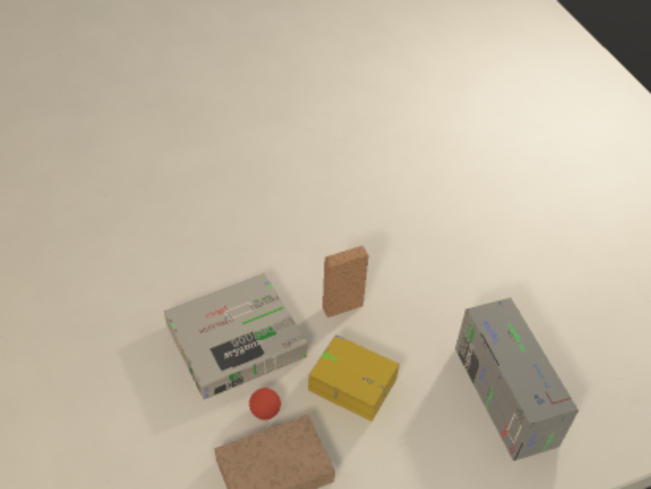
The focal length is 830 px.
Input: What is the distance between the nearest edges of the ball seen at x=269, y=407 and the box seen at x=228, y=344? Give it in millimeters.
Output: 21
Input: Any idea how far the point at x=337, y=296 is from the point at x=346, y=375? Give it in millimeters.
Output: 84
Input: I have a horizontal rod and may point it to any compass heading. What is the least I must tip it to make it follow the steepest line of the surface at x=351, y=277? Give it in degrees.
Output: 90
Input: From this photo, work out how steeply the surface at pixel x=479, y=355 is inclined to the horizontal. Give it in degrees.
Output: 90
